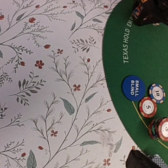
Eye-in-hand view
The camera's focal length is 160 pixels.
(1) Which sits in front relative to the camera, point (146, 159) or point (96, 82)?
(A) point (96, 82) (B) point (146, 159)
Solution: B
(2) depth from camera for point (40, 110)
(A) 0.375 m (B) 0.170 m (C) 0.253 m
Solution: C
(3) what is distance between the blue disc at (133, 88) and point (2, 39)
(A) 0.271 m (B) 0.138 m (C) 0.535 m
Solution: A
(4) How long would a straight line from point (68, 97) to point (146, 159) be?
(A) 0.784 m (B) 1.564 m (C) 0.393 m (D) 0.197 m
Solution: D
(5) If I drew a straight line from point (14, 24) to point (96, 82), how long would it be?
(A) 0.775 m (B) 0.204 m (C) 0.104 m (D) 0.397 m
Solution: B
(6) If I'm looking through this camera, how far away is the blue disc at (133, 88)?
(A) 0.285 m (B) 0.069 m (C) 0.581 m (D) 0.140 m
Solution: A
